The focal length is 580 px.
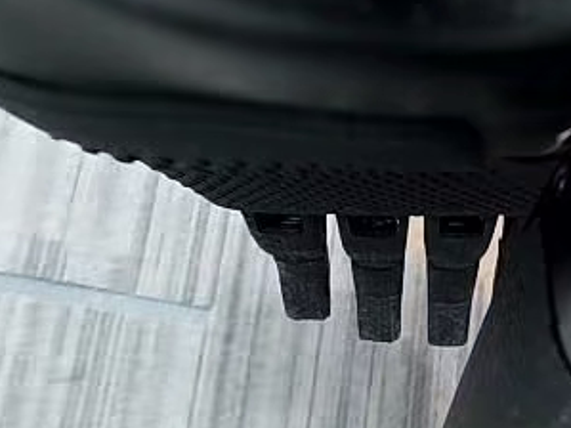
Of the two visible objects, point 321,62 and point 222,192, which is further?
point 222,192

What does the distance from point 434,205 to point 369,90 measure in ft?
0.120

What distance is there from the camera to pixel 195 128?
2.82 inches

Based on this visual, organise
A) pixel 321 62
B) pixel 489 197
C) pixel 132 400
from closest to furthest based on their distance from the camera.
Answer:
1. pixel 321 62
2. pixel 489 197
3. pixel 132 400

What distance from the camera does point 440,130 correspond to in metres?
0.061

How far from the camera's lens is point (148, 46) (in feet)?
0.201

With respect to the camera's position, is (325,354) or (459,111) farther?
(325,354)

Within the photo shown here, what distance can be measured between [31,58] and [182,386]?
0.564 metres

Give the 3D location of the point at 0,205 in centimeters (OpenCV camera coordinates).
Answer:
(-25.7, -0.1, 64.2)

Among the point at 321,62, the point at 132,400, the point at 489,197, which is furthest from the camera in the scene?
the point at 132,400

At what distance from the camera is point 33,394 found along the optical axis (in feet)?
1.913

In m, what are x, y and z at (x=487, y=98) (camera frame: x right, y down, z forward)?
(0.019, -0.011, 0.055)

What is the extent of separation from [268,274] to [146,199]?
0.458 ft

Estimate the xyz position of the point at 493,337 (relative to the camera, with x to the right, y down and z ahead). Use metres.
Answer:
(0.024, 0.014, 0.064)

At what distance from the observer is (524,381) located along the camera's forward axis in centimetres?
5.6

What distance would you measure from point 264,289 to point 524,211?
1.834 feet

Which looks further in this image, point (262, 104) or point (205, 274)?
point (205, 274)

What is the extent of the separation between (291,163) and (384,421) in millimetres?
571

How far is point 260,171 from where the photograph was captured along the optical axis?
8.7 cm

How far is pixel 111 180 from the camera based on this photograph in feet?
2.169

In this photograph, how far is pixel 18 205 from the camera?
2.112 ft

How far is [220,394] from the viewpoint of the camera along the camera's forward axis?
593 mm

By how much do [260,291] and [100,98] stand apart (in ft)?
1.875
